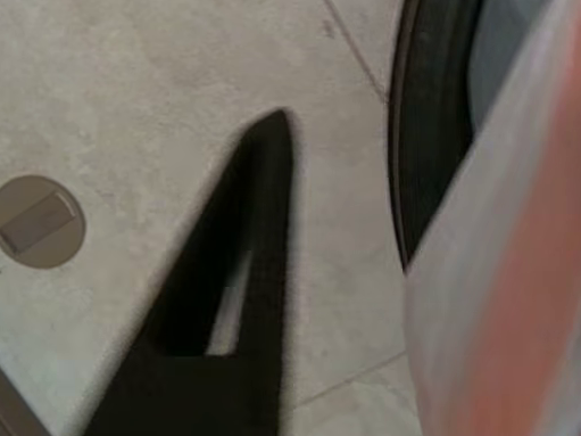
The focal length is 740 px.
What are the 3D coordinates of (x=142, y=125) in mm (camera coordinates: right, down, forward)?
(-85, -55, 445)

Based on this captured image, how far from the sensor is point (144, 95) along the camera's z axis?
1.438 ft

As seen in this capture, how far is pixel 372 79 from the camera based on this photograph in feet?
1.354

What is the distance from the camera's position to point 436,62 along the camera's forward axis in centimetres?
14.0

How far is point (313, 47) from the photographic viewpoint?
0.413 meters

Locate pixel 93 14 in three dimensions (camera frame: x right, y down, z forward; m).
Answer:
(-0.110, -0.116, 0.428)

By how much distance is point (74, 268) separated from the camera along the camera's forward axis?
1.580ft

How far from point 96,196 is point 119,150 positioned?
0.033 m

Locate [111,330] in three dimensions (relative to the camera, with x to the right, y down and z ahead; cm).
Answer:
(-11.1, 7.0, 49.3)

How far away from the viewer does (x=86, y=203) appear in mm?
466

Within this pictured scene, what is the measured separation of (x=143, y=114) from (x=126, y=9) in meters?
0.060

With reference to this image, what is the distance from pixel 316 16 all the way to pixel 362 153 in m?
0.082

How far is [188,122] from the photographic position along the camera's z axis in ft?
1.442

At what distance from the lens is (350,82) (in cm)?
41.6

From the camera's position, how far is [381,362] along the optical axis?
47.1cm

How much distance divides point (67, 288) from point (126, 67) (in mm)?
147

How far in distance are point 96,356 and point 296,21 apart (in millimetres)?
252
